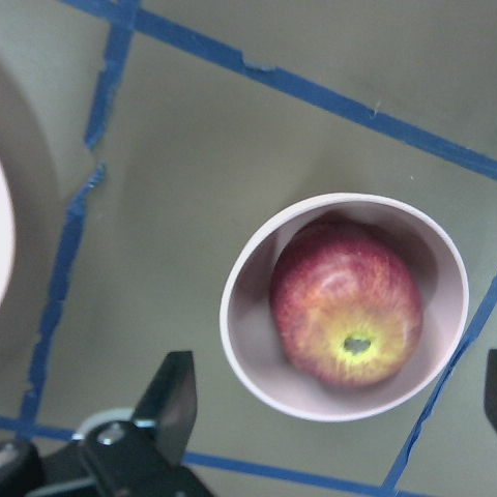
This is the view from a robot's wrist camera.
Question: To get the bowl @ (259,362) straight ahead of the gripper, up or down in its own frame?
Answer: Down.

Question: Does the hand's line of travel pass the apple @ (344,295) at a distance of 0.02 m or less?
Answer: Yes.

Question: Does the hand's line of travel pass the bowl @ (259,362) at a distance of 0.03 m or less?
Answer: No.

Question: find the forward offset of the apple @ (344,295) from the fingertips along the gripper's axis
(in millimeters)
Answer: 52 mm.

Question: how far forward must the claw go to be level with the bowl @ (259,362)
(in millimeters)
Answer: 80 mm.

